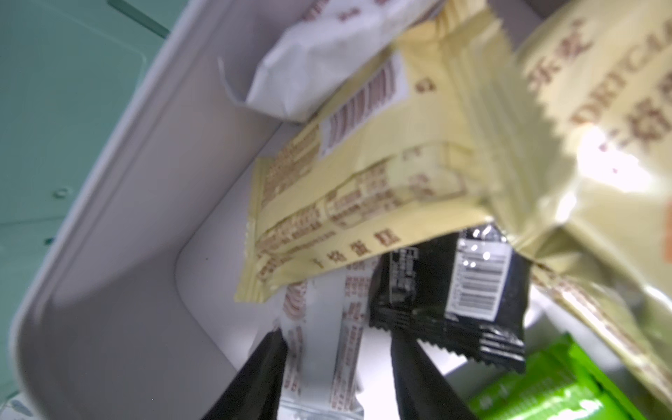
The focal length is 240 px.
Along the camera's viewing axis, the spot at pixel (595, 313) is 73 millimeters out.
The z-distance from the camera to the spot at pixel (419, 299) is 80 millimeters.
The spot at pixel (333, 369) appears at a camera distance of 76 millimeters.
The segment joining the spot at pixel (100, 102) and the spot at pixel (419, 299) has a length of 121 millimeters.
The estimated depth of the spot at pixel (250, 374) from the camera is 70 millimeters.
The distance from the camera to the spot at pixel (581, 392) is 78 millimeters.
The camera sees the spot at pixel (100, 102) at a depth of 76 millimeters.
